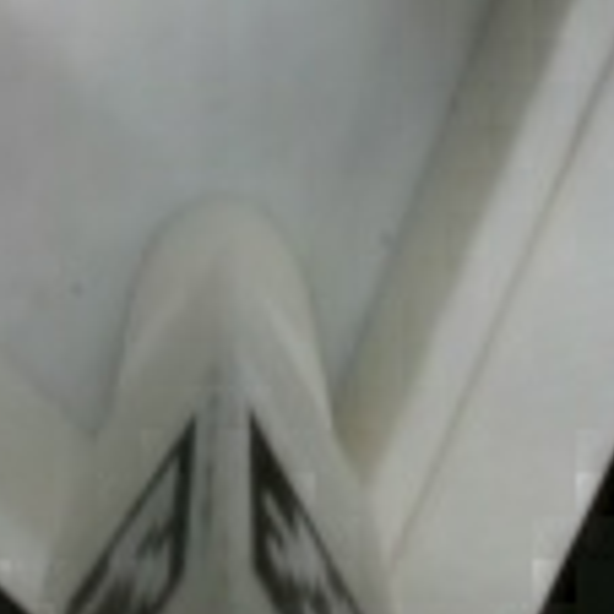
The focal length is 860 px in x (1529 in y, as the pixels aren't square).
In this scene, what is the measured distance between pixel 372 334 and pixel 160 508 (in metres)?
0.065

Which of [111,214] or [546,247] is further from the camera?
[111,214]

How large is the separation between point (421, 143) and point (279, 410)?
0.051 meters

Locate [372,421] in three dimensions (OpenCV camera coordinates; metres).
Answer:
(0.010, 0.010, 0.131)

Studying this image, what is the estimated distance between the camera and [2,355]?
143 mm

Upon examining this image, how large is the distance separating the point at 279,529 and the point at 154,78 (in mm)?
66

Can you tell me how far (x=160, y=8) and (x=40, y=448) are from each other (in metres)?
0.044

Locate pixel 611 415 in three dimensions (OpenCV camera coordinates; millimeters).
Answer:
(43, 9, 126)

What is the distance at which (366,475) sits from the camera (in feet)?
0.418

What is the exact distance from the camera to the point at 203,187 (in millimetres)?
142

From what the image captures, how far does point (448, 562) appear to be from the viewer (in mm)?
129

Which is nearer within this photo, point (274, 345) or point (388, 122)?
point (274, 345)

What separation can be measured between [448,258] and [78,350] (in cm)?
6.3

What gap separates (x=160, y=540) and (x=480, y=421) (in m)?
0.057

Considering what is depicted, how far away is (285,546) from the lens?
0.085 metres

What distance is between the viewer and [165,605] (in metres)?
0.076

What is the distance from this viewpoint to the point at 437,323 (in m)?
0.123

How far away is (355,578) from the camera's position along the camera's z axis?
0.335 ft

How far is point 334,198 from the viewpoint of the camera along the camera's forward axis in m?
0.144

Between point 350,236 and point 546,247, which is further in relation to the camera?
point 350,236

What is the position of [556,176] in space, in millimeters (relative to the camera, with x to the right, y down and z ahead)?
(34, -10, 119)
